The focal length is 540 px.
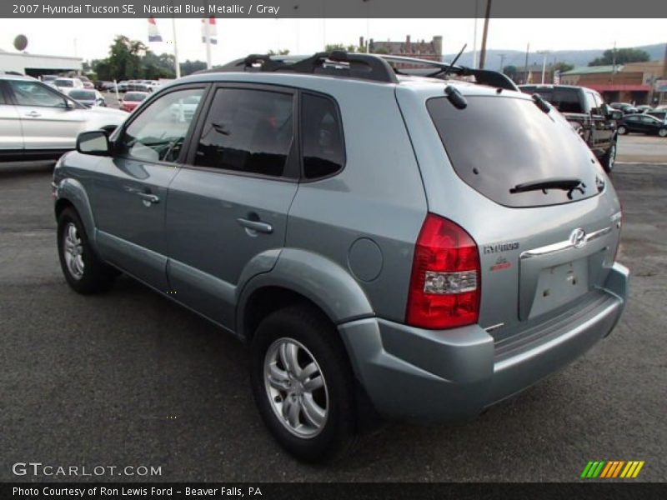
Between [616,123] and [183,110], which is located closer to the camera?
[183,110]

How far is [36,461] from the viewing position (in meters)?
2.51

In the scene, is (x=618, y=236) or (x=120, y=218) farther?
(x=120, y=218)

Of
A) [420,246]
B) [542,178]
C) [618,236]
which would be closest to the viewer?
[420,246]

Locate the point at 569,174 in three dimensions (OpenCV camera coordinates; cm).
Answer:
(114, -36, 261)

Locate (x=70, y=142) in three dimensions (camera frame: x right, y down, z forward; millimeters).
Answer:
(-5371, -2205, 11094)

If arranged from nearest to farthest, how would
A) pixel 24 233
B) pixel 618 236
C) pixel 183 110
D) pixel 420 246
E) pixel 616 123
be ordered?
pixel 420 246 → pixel 618 236 → pixel 183 110 → pixel 24 233 → pixel 616 123

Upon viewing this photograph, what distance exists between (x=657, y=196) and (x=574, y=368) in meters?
8.18

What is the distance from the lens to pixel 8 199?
340 inches

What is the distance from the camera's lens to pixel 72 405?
9.66 ft

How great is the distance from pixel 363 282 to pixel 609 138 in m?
13.0

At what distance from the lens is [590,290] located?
2.71 metres

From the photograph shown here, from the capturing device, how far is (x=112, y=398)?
3021 mm

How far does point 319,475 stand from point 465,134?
165 centimetres

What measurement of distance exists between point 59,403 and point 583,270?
2806mm

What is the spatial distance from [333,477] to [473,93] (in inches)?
74.4

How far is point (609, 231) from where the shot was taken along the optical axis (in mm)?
2719

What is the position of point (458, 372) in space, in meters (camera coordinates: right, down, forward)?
(0.47, 0.46, 2.04)

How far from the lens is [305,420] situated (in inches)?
101

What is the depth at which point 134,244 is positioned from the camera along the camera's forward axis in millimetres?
3654

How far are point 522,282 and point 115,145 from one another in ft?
9.77

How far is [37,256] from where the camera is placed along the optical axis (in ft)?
18.6

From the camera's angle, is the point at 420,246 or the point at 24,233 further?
the point at 24,233
